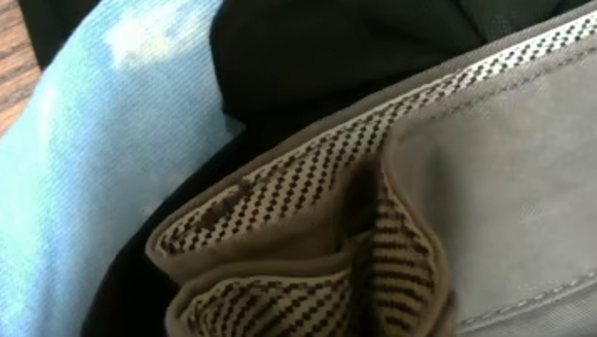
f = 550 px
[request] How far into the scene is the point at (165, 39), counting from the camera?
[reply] Seen from the camera, the point at (165, 39) lies at a depth of 9.8 cm.
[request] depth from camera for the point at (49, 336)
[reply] The point at (49, 336) appears at a camera distance of 9.5 cm.
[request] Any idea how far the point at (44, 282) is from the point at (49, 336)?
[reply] The Euclidean distance from the point at (44, 282) to the point at (49, 336) measures 0.9 cm.
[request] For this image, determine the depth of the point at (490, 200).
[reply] Judging by eye, the point at (490, 200) is 10.2 cm from the camera.
